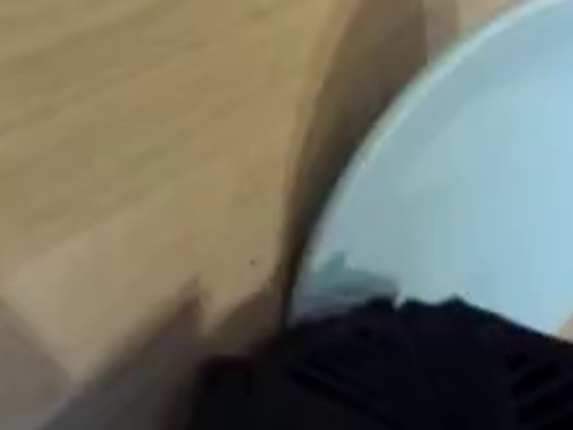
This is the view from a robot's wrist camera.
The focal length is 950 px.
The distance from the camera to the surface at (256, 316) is 0.168 m.
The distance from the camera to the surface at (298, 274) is 0.176 m.
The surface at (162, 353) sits 0.139 m from the camera.
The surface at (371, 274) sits 0.190 m from the camera.
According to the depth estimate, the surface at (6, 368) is 0.106 m from the camera.
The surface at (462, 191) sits 0.197 m from the camera.
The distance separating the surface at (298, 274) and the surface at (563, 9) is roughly 0.071 m.
